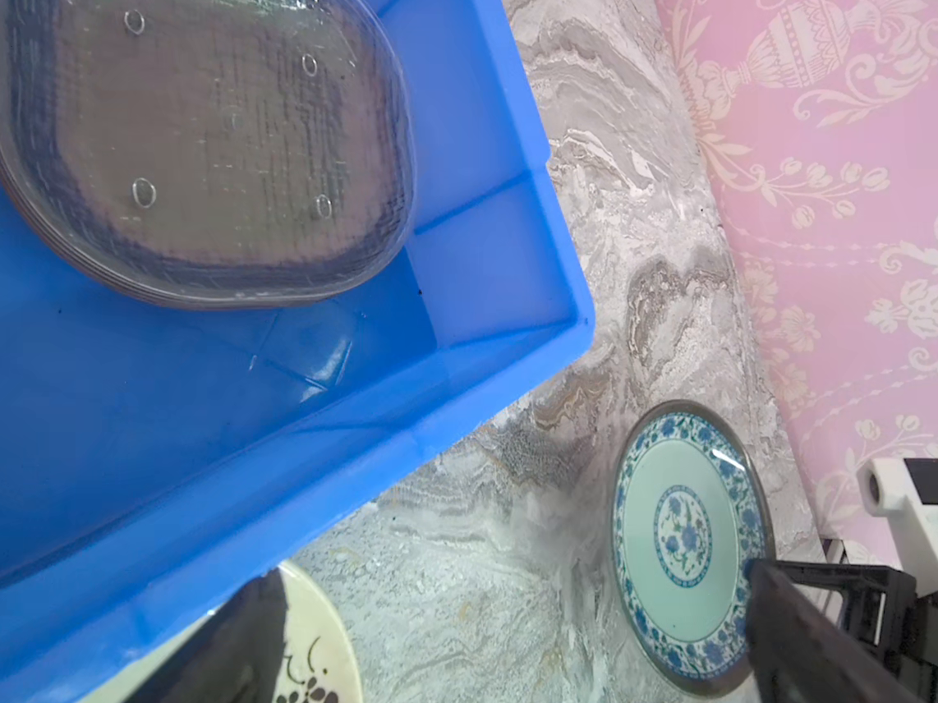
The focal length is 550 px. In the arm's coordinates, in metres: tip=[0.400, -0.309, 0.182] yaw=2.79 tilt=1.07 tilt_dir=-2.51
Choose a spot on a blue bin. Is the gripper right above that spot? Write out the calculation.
Blue bin: at (54, 456)
Going straight down, the gripper lands at: (203, 547)
Gap right in the image ~ -0.050 m
Gap up in the image ~ 0.028 m
Image right, in the arm's axes = (cos(yaw), sin(yaw)) = (cos(2.79), sin(2.79)) = (-0.939, 0.344)
Image up, in the arm's axes = (-sin(yaw), cos(yaw)) = (-0.344, -0.939)
Move = gap right * image right + gap up * image up = -0.050 * (-0.939, 0.344) + 0.028 * (-0.344, -0.939) = (0.037, -0.043) m
New position = tip + move = (0.400, -0.309) + (0.037, -0.043) = (0.437, -0.352) m
Length of the move = sqrt(0.037**2 + (-0.043)**2) = 0.057 m
Lined up (within 0.02 m)? 0.057 >= 0.02, so no
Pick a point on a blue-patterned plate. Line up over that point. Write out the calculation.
Blue-patterned plate: at (689, 514)
Going straight down, the gripper lands at: (203, 547)
Gap right in the image ~ 0.281 m
Gap up in the image ~ 0.006 m
Image right, in the arm's axes = (cos(yaw), sin(yaw)) = (cos(2.79), sin(2.79)) = (-0.939, 0.344)
Image up, in the arm's axes = (-sin(yaw), cos(yaw)) = (-0.344, -0.939)
Move = gap right * image right + gap up * image up = 0.281 * (-0.939, 0.344) + 0.006 * (-0.344, -0.939) = (-0.266, 0.091) m
New position = tip + move = (0.400, -0.309) + (-0.266, 0.091) = (0.134, -0.218) m
Length of the move = sqrt((-0.266)**2 + 0.091**2) = 0.281 m
Lined up before moving (within 0.02 m)? 0.281 >= 0.02, so no
